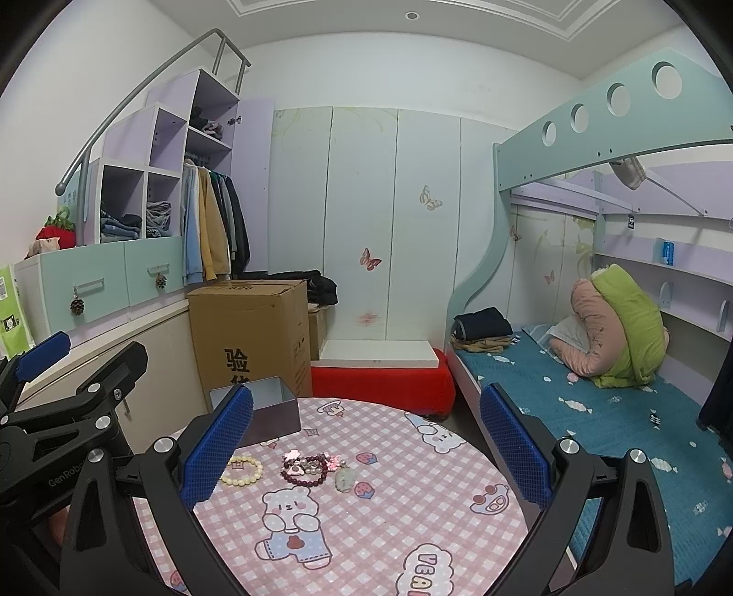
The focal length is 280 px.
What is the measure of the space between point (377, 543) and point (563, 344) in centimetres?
150.6

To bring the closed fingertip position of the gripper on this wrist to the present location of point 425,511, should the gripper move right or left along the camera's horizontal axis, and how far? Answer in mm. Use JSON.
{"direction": "right", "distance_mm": 72}

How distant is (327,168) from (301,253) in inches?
21.05

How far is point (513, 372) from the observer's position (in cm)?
122.9

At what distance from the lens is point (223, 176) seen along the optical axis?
1308mm

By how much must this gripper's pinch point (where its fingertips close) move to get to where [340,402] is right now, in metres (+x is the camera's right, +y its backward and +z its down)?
(-0.056, -0.417, 0.155)

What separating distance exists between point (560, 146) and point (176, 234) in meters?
1.704

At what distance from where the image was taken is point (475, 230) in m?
1.607

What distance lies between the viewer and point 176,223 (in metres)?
1.039

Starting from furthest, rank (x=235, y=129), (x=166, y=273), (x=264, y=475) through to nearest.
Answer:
(x=235, y=129) → (x=166, y=273) → (x=264, y=475)

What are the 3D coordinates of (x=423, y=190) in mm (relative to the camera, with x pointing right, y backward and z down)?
(326, -1559, -688)

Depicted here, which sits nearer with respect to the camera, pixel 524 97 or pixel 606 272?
pixel 606 272

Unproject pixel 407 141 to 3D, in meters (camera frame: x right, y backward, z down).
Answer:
(0.237, -1.484, -0.995)

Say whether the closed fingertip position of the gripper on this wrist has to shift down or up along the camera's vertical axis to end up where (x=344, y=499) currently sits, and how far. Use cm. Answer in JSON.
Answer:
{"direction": "down", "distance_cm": 21.6}

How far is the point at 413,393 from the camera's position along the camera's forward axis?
4.775 ft

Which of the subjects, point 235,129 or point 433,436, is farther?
point 235,129

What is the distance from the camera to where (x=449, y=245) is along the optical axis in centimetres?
163.4

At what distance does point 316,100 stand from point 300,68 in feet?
1.041

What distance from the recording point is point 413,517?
27.9 cm

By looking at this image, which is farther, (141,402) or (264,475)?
(141,402)

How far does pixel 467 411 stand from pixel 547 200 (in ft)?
4.820

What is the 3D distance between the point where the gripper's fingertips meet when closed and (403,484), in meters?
0.301

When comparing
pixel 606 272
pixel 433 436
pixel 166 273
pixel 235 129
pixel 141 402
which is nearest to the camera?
pixel 433 436

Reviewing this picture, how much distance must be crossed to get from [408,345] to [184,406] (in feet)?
4.131

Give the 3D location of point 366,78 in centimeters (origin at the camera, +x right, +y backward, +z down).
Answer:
(-1.1, -137.8, -146.2)

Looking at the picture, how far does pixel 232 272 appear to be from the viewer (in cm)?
145.2

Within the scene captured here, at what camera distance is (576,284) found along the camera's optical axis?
1.323 meters
